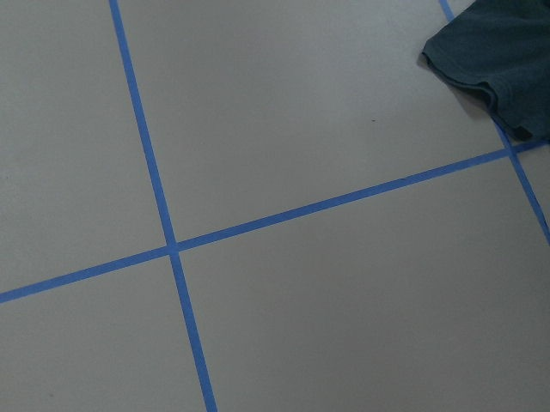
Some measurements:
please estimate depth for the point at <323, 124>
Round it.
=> about 47 cm
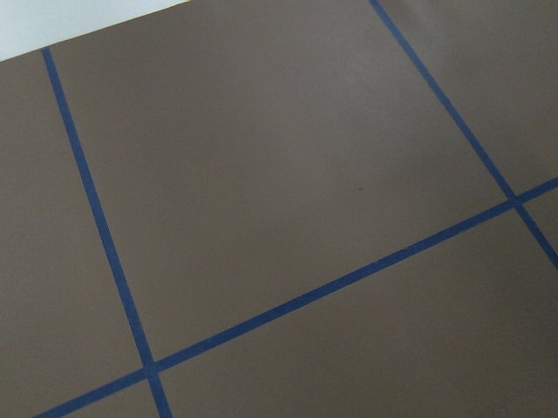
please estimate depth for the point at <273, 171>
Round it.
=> about 43 cm
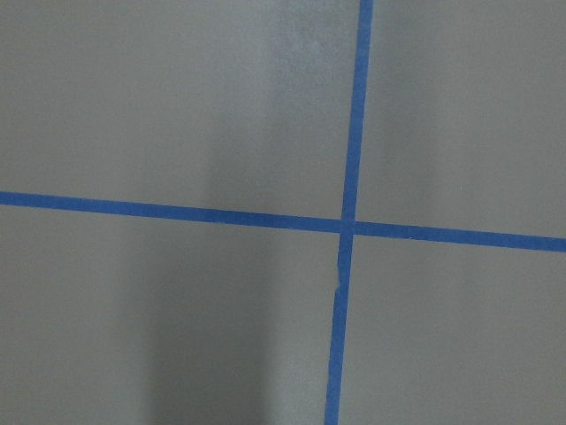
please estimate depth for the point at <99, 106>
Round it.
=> about 31 cm
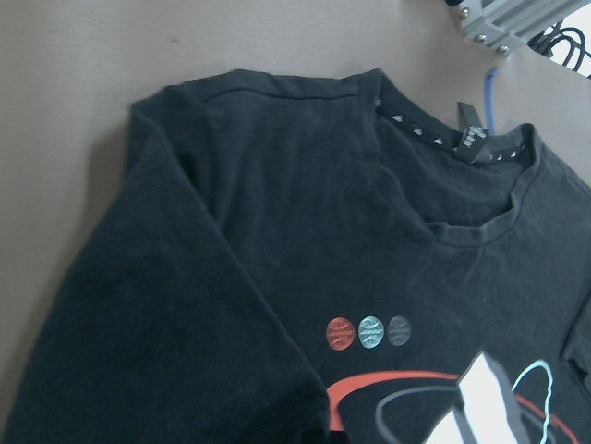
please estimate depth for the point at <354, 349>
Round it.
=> about 25 cm
